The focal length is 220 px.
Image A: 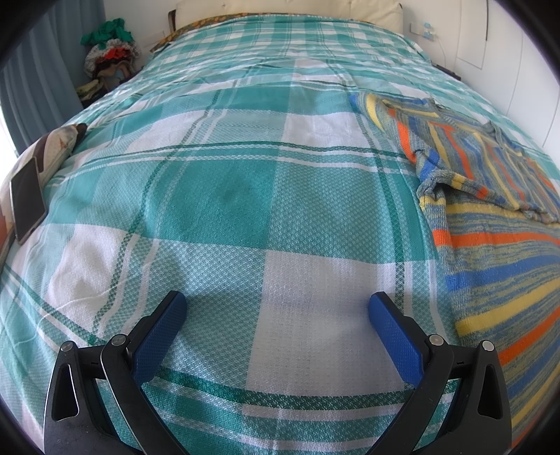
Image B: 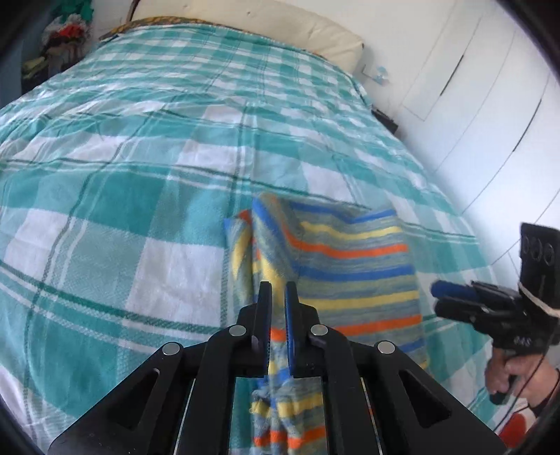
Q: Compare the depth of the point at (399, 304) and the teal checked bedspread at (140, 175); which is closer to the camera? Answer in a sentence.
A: The nearer one is the point at (399, 304).
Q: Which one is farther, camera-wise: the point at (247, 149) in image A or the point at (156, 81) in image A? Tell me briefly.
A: Probably the point at (156, 81) in image A.
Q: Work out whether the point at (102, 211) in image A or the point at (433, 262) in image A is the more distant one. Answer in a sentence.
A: I think the point at (102, 211) in image A.
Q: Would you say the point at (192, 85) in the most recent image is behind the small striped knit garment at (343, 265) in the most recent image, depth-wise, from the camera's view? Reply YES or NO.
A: YES.
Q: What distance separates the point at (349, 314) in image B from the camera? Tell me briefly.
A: 163 millimetres or so.
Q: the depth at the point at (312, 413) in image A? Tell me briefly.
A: Around 60 millimetres.
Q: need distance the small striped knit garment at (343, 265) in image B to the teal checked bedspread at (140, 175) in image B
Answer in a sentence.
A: It's about 234 millimetres.
